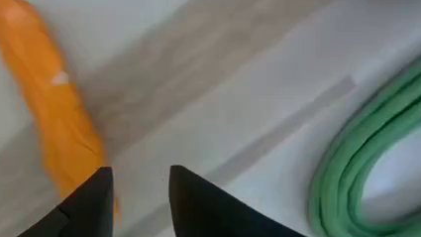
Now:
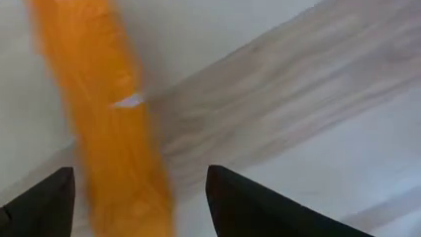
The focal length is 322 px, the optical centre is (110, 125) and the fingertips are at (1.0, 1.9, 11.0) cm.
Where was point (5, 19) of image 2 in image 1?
out of view
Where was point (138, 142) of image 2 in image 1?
[70, 107]
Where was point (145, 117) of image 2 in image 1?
[73, 90]
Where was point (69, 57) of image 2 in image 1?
[17, 55]
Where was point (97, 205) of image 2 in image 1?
[49, 155]
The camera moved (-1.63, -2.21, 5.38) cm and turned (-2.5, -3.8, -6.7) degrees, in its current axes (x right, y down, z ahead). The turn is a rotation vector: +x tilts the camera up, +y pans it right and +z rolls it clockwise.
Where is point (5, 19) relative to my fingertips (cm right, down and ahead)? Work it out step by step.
Same point in image 1: out of view, so can't triangulate
Depth by eye ≈ 11.1 cm
Right of the camera = (x - centre x) × depth / focal length = (5 - 110) × 11.1 / 322 = -3.6 cm
Down from the camera = (y - centre y) × depth / focal length = (19 - 125) × 11.1 / 322 = -3.7 cm
From the fingertips = (right, down, depth) - fingertips = (-3.6, -3.7, 11.1) - (1.0, 1.9, 11.0) = (-4.6, -5.6, 0.1) cm
Would closing now pinch that exact spot? no
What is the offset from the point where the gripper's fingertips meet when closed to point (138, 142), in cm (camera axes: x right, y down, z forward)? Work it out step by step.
Same point in image 1: (70, 107)
Lens distortion: small
With the camera's turn undone = (70, 107) rotated by (2.5, 3.8, 6.7) degrees = (95, 90)
Disparity in y = 90 - 142 = -52 px
Pixels from centre = 90 - 125 = -35 px
Depth = (focal length × move down - pixels from centre × move ahead) / disparity = (322 × (-2.21) - (-35) × 5.38) / (-52) = (-711.62 - (-188.3)) / (-52) = -523.32 / (-52) = 10.1 cm
Right of the camera = (x - centre x) × depth / focal length = (138 - 110) × 10.1 / 322 = 0.9 cm
Down from the camera = (y - centre y) × depth / focal length = (142 - 125) × 10.1 / 322 = 0.5 cm
From the fingertips = (right, down, depth) - fingertips = (0.9, 0.5, 10.1) - (1.0, 1.9, 11.0) = (-0.1, -1.4, -0.9) cm
Would closing now pinch that exact spot? maybe
